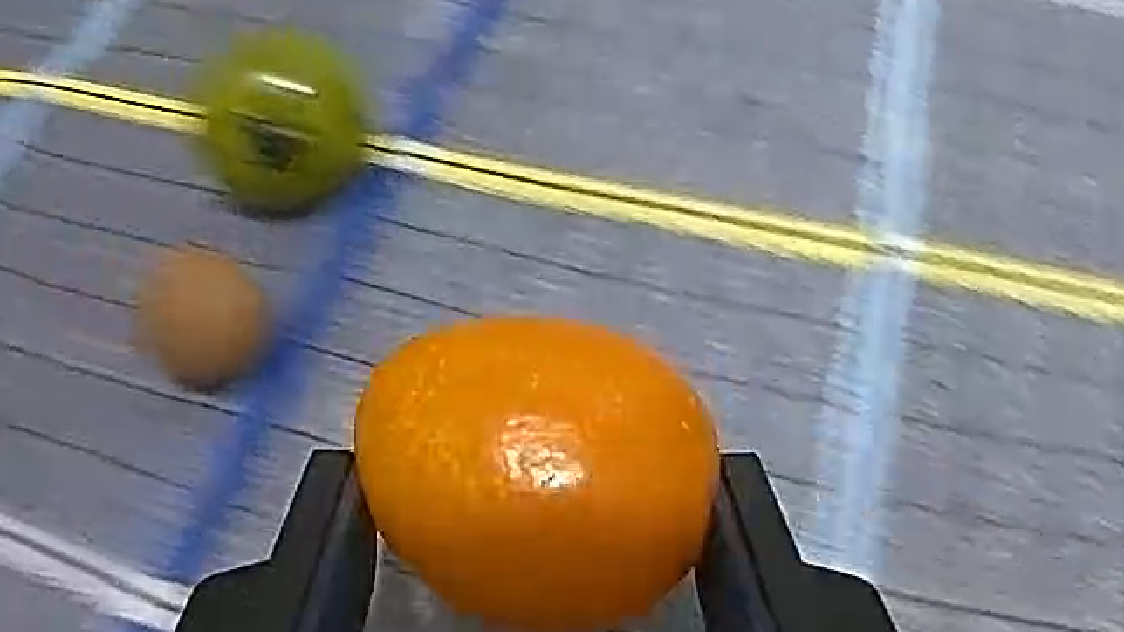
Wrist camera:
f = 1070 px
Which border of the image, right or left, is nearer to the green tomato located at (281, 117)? Left
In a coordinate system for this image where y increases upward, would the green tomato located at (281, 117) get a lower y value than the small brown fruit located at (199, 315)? No
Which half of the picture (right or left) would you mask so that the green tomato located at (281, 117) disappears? Left
